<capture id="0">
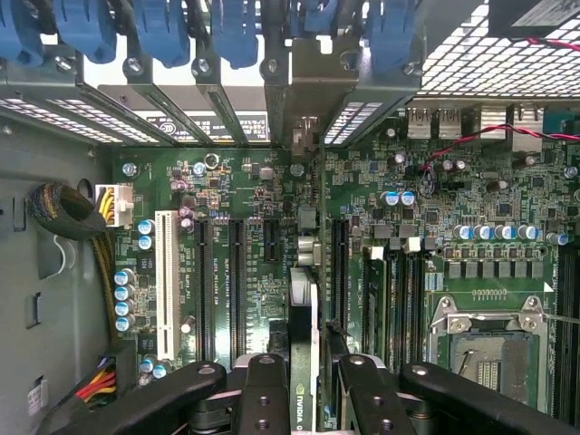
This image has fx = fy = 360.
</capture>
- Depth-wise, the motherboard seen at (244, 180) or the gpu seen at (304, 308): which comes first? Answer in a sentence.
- The gpu is the nearer one.
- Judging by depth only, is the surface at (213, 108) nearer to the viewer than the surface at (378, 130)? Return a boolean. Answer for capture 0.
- True
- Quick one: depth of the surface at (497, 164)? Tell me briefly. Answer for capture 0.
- About 218 millimetres.
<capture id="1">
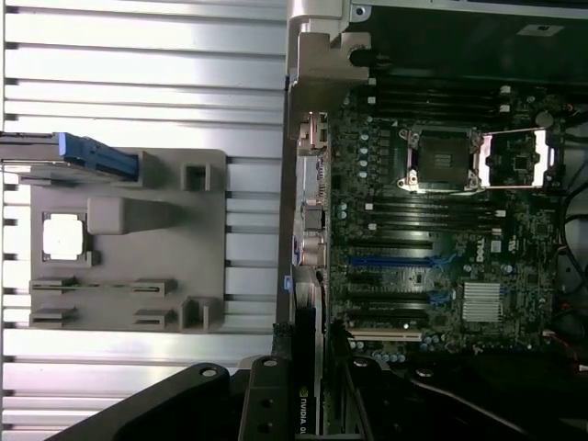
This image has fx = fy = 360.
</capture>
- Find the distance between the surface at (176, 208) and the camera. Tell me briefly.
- Maybe 412 millimetres.
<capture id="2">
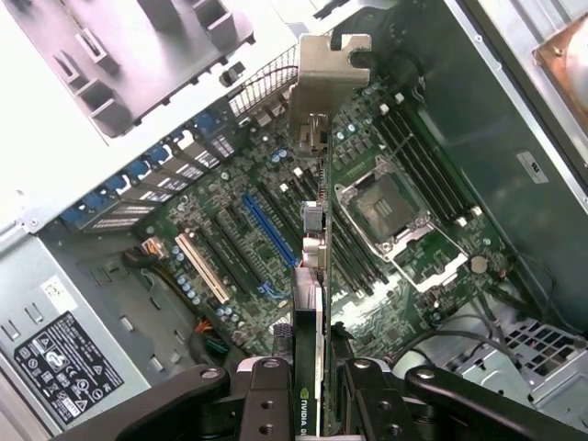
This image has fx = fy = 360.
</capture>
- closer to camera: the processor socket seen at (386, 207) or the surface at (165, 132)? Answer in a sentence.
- The closer one is the surface at (165, 132).
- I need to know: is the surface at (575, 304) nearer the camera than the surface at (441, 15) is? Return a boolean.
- False
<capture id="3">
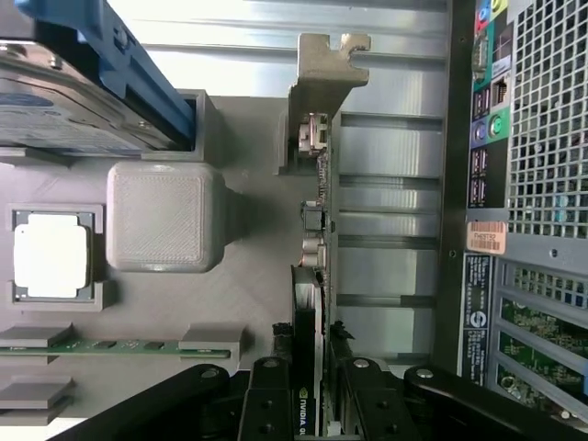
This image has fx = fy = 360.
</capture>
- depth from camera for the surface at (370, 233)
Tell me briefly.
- Approximately 242 millimetres.
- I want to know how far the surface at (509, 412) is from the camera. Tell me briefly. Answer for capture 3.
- 81 millimetres or so.
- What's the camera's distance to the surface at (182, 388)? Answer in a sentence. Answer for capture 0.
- That's 89 millimetres.
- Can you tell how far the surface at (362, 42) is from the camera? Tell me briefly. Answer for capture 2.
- 119 millimetres, roughly.
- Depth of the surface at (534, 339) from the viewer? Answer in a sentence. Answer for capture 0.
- The depth is 223 millimetres.
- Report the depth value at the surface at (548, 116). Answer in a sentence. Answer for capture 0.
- It's 208 millimetres away.
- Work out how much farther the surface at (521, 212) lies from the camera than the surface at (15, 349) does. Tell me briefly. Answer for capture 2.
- 95 millimetres more distance.
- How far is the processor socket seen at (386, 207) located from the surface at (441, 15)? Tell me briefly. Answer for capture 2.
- ~191 millimetres
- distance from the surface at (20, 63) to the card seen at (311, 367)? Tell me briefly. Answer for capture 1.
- About 484 millimetres.
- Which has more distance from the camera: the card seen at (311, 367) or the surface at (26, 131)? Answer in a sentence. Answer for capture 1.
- I'd go with the surface at (26, 131).
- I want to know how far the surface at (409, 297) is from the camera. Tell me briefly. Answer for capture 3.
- Maybe 243 millimetres.
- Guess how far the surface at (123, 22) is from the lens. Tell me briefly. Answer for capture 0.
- 99 millimetres.
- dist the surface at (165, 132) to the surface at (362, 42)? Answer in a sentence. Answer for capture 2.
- My estimate is 164 millimetres.
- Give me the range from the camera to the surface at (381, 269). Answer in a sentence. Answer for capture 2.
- I'd say 398 millimetres.
